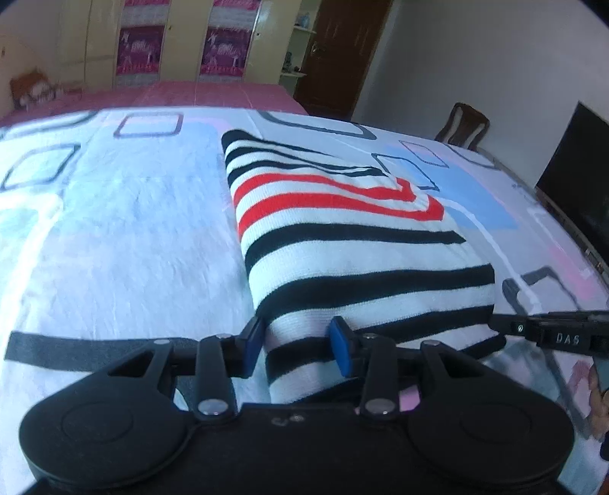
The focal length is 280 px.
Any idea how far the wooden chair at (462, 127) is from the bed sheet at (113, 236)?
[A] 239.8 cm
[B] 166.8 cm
[A] 239.8 cm
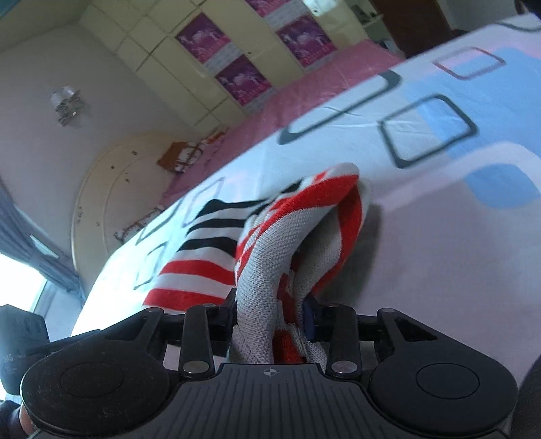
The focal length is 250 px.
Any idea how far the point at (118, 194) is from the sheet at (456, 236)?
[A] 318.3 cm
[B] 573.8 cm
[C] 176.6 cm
[C] 176.6 cm
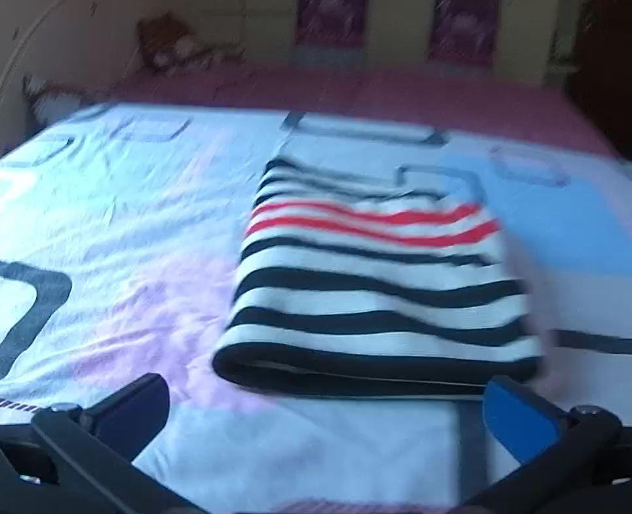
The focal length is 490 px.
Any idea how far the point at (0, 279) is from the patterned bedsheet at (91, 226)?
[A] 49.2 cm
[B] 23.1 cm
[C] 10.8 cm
[C] 10.8 cm
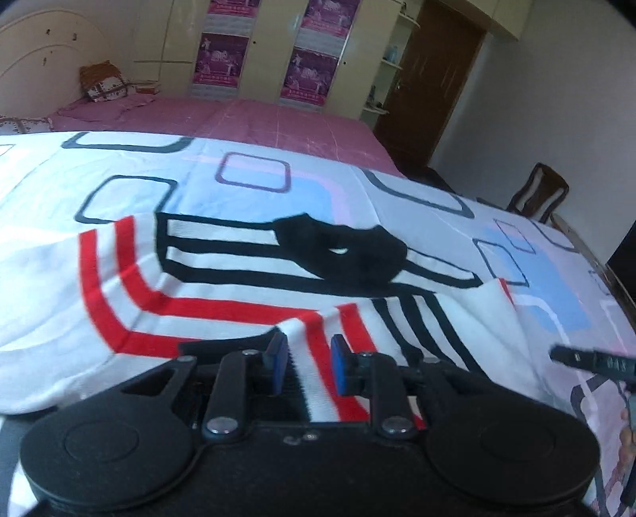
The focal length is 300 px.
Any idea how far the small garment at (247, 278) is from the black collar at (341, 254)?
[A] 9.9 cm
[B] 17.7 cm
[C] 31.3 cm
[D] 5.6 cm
[A] 9.9 cm
